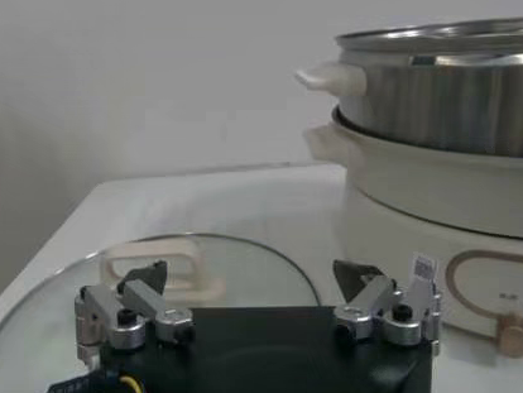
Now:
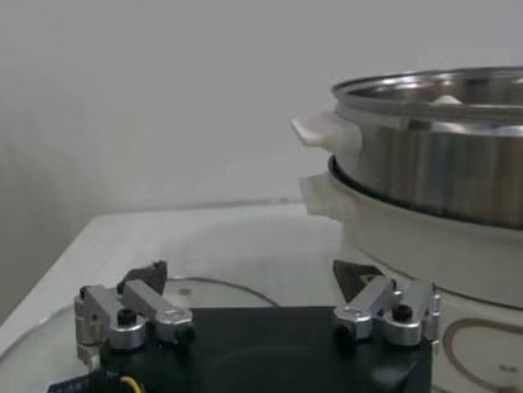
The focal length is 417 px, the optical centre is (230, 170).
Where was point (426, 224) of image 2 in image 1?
[430, 160]
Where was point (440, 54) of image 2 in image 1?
[442, 14]
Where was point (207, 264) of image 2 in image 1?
[212, 223]
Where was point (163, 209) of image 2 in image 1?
[167, 174]
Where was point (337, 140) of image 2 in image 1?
[342, 83]
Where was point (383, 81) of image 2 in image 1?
[387, 35]
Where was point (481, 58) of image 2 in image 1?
[484, 17]
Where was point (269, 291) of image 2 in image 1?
[275, 243]
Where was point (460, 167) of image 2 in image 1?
[464, 99]
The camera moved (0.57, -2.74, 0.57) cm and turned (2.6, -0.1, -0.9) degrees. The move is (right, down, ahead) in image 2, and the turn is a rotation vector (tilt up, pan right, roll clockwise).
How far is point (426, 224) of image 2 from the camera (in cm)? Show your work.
In image 1: (430, 160)
Lens distortion: small
Corrected for the turn = (430, 160) rotated by (-2.6, 0.1, 0.9) degrees = (431, 182)
Shift in y = 182 - 224 = -42 px
Pixels from centre = 182 - 170 = 12 px
Depth = (focal length * move down - pixels from centre * move ahead) / shift = (417 * (-2.74) - 12 * 0.57) / (-42) = (-1142.58 - 6.84) / (-42) = -1149.42 / (-42) = 27.4 cm
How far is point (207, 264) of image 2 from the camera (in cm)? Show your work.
In image 1: (212, 223)
Lens distortion: small
Corrected for the turn = (212, 223) rotated by (-2.6, 0.1, 0.9) degrees = (212, 242)
Shift in y = 242 - 264 = -22 px
Pixels from centre = 242 - 170 = 72 px
Depth = (focal length * move down - pixels from centre * move ahead) / shift = (417 * (-2.74) - 72 * 0.57) / (-22) = (-1142.58 - 41.04) / (-22) = -1183.62 / (-22) = 53.8 cm
